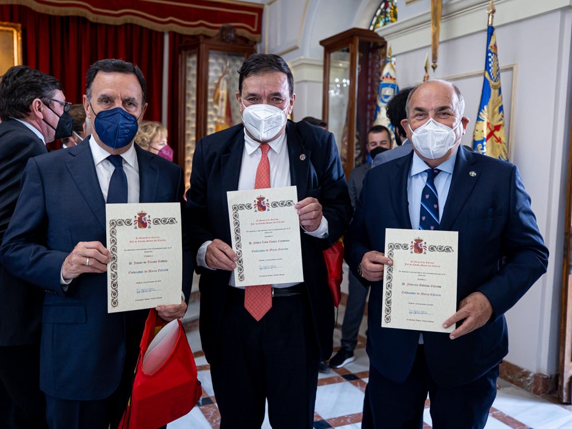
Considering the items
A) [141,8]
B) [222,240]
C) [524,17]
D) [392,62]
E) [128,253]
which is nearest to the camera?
[128,253]

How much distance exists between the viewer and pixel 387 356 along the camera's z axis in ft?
5.49

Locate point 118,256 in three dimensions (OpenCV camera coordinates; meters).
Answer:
(-0.49, 0.13, 1.51)

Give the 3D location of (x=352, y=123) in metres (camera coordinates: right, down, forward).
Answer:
(0.65, -0.89, 5.04)

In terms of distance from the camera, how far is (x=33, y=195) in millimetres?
1547

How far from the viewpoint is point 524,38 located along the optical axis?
341 centimetres

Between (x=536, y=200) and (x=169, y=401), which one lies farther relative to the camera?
(x=536, y=200)

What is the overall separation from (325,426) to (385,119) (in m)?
2.58

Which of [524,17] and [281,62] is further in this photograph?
[524,17]

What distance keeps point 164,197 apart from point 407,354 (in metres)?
0.93

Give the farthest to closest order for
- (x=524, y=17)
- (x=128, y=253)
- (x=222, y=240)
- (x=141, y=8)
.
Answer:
(x=141, y=8)
(x=524, y=17)
(x=222, y=240)
(x=128, y=253)

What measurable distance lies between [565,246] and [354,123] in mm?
2323

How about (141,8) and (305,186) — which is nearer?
(305,186)

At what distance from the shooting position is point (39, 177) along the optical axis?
156cm

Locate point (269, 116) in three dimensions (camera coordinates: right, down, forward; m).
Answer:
(-0.05, -0.33, 1.72)

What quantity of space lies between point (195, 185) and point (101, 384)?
29.2 inches

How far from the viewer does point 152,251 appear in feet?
5.11

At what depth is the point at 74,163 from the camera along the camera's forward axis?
1599 mm

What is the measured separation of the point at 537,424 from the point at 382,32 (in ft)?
11.1

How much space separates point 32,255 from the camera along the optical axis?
1.52 metres

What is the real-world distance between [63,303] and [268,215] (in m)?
0.69

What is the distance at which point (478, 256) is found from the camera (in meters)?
1.58

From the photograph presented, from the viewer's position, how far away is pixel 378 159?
2.90m
